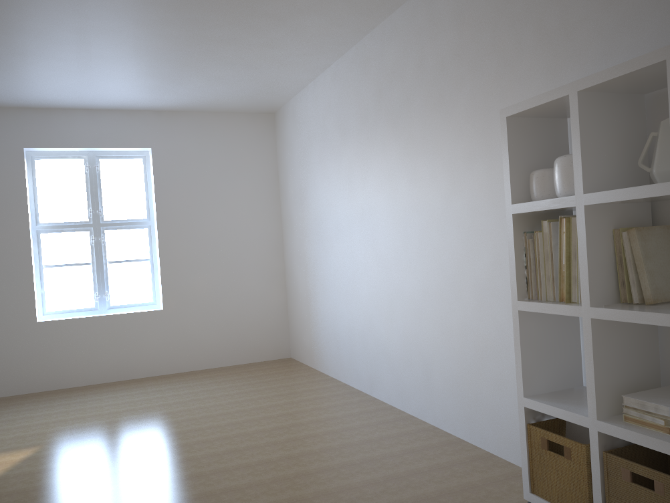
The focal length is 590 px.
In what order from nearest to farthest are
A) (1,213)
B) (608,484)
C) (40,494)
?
(608,484) < (40,494) < (1,213)

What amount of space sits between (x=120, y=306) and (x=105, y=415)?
1.80 m

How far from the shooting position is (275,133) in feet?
22.2

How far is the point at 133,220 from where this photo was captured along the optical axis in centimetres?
638

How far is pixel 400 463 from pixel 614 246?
5.74ft

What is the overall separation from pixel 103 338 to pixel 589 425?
508 centimetres

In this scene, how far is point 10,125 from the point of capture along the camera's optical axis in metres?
5.76

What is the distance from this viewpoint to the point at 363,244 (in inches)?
187

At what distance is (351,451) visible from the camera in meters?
3.51

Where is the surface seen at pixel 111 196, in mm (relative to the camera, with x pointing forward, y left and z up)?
(6328, 2388, 589)

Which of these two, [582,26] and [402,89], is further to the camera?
[402,89]

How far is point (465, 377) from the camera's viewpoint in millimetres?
3535

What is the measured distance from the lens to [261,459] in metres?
3.48

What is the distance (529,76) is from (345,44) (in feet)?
6.90

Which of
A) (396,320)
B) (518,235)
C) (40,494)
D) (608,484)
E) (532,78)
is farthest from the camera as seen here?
(396,320)

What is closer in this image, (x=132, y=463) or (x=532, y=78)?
(x=532, y=78)

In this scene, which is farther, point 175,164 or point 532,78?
point 175,164

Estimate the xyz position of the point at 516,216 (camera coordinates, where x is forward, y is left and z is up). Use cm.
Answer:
(252, -77, 15)

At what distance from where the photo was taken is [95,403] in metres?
5.19

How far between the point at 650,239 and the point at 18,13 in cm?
372

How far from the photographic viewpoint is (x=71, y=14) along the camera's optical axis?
3.73 meters

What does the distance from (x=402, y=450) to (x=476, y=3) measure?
255 cm

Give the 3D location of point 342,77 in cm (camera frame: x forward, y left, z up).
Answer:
(492, -6, 143)
